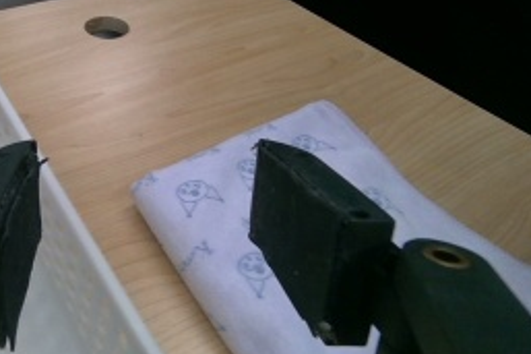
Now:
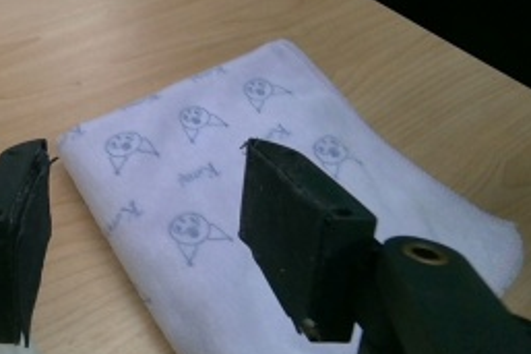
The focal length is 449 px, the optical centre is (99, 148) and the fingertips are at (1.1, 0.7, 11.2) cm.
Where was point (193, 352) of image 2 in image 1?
out of view
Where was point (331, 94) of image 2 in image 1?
[370, 150]
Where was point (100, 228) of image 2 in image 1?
[173, 264]
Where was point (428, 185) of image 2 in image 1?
[463, 233]
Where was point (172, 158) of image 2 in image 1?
[235, 204]
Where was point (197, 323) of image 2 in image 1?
[269, 349]
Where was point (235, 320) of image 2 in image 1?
[304, 346]
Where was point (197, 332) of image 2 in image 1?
out of view
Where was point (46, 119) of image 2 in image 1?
[116, 166]
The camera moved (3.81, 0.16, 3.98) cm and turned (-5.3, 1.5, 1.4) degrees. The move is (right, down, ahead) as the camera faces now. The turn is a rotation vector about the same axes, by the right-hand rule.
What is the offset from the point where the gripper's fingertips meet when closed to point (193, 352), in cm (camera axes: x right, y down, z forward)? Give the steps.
In image 1: out of view, so can't triangulate
Depth by eye ~ 18.7 cm
Right of the camera = (x - centre x) * depth / focal length = (193 - 99) * 18.7 / 449 = 3.9 cm
Down from the camera = (y - centre y) * depth / focal length = (352 - 148) * 18.7 / 449 = 8.5 cm
From the fingertips = (right, down, depth) - fingertips = (3.9, 8.5, 18.7) - (1.1, 0.7, 11.2) = (2.8, 7.8, 7.5) cm
Is that point where the fingertips would close? no
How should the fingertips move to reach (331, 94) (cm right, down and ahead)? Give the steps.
In image 1: (370, 150)
Lens distortion: small
Without the rotation = (370, 150) rotated by (5.3, -1.5, -1.4) degrees = (355, 102)
Disparity in x = 355 - 331 = 24 px
Pixels from centre = 355 - 99 = 256 px
Depth = (focal length * move right - pixels from centre * move ahead) / disparity = (449 * 3.81 - 256 * 3.98) / 24 = (1710.69 - 1018.88) / 24 = 691.81 / 24 = 28.8 cm
Right of the camera = (x - centre x) * depth / focal length = (331 - 99) * 28.8 / 449 = 14.9 cm
Down from the camera = (y - centre y) * depth / focal length = (94 - 148) * 28.8 / 449 = -3.5 cm
From the fingertips = (right, down, depth) - fingertips = (14.9, -3.5, 28.8) - (1.1, 0.7, 11.2) = (13.8, -4.2, 17.6) cm
Is that point where the fingertips would close? no
